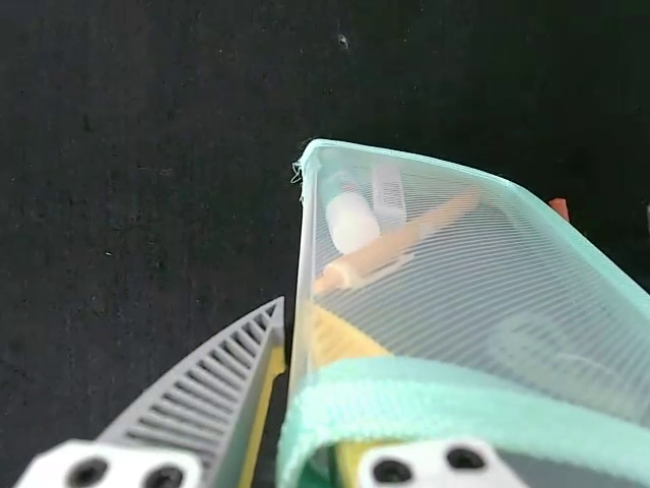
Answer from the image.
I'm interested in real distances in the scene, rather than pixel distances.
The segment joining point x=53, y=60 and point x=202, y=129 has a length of 8 centimetres.
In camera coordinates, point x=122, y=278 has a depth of 25 centimetres.
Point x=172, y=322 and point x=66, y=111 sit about 12 centimetres from each other.
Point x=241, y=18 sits 22 centimetres from the camera.
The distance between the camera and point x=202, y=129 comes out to 23 centimetres.
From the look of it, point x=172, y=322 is 25 centimetres from the camera.
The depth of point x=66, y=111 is 23 centimetres.
